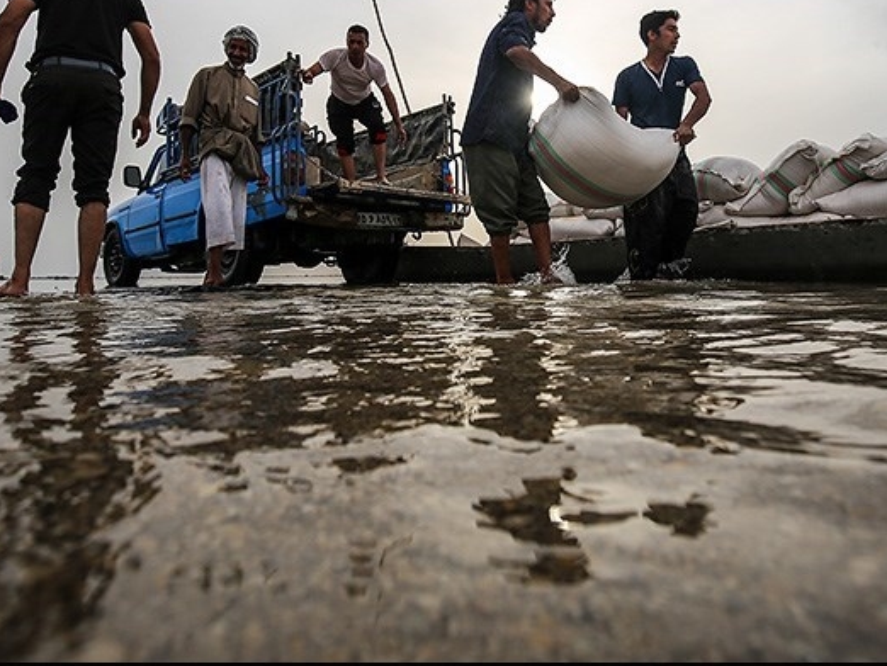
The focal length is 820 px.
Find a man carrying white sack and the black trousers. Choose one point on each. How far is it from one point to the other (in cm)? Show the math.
Man carrying white sack: at (512, 126), depth ≈ 429.0 cm
Black trousers: at (661, 221), depth ≈ 441.5 cm
Offset in the image plane ≈ 95.1 cm
Depth offset = 441.5 - 429.0 = 12.5 cm
Distance = √(offset in the image plane² + depth offset²) = √(95.1² + 12.5²) = 95.9 cm
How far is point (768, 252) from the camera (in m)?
4.853
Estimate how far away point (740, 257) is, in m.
5.006
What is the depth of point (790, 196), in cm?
553.5
